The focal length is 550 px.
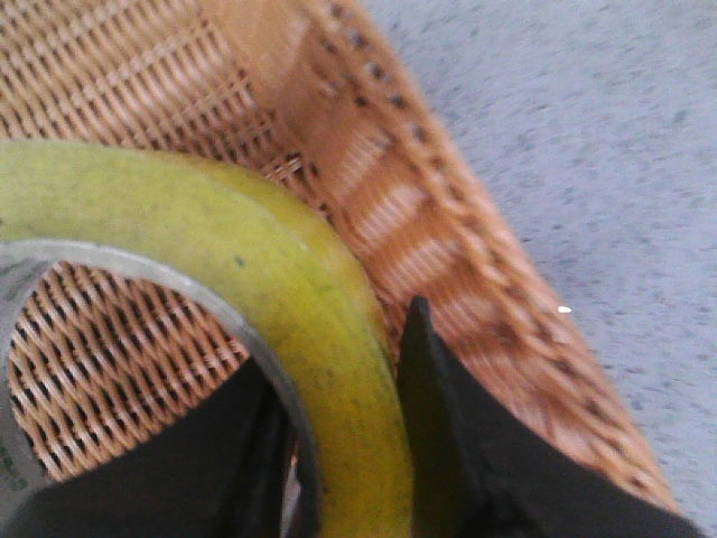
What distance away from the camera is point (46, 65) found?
0.720 ft

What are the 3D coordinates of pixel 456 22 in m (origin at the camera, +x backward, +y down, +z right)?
(-0.236, -0.094, 0.041)

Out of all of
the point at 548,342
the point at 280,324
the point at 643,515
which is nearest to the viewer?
the point at 643,515

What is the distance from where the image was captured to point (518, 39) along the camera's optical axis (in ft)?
0.771

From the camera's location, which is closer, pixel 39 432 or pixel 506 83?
pixel 39 432

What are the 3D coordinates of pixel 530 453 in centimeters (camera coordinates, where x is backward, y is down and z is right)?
(-7.6, 2.9, 2.3)

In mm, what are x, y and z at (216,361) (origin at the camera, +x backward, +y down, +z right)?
(-207, 44, -54)

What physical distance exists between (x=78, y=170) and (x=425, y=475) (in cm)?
7.2

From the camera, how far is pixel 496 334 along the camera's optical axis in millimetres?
161

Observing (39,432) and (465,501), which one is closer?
(465,501)

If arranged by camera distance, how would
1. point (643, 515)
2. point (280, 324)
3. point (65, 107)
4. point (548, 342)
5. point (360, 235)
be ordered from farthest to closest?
point (65, 107) → point (360, 235) → point (548, 342) → point (280, 324) → point (643, 515)

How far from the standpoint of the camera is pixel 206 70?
21.8 cm

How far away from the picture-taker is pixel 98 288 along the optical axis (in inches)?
8.25

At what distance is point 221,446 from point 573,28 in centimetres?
23.0

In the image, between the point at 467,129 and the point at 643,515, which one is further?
the point at 467,129

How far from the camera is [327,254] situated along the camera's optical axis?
0.100m

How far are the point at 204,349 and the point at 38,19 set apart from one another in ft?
0.484

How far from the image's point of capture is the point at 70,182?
82 millimetres

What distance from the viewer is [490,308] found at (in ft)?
0.521

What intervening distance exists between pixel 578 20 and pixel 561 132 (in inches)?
1.96

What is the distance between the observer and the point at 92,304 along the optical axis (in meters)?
0.209

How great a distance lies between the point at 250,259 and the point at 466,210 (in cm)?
9.0

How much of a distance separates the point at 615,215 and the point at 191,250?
19.5cm
